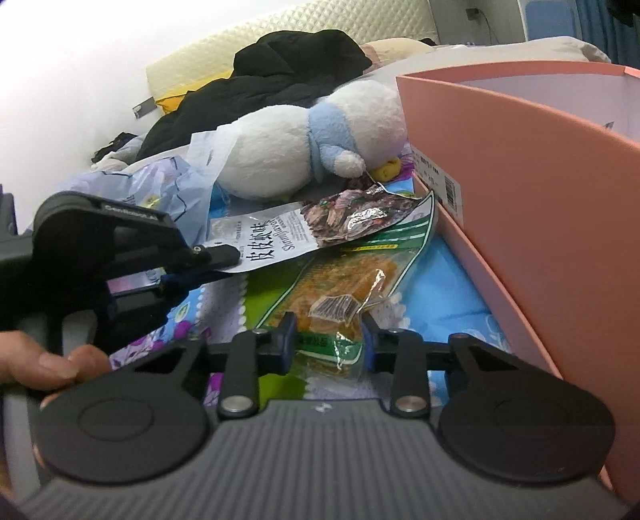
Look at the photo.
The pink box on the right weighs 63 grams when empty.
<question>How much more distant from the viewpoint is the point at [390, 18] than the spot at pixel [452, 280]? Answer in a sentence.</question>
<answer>The point at [390, 18] is farther from the camera than the spot at pixel [452, 280] by 1.196 m.</answer>
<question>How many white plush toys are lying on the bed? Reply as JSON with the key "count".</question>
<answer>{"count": 1}</answer>
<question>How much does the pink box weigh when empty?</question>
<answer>The pink box weighs 63 grams when empty.</answer>
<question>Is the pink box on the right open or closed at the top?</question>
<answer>The pink box is open at the top.</answer>
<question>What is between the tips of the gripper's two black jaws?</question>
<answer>A clear plastic packet with green edging and brownish contents is between the jaw tips.</answer>
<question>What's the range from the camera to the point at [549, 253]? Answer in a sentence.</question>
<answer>In this image, the depth of the point at [549, 253] is roughly 0.083 m.</answer>
